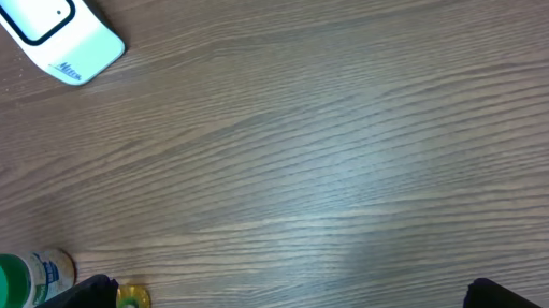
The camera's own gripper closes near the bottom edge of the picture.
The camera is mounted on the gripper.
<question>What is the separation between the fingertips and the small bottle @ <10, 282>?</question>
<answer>38.1 centimeters</answer>
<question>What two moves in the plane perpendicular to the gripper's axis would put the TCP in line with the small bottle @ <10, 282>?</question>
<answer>left by 28.4 centimeters and down by 17.1 centimeters</answer>
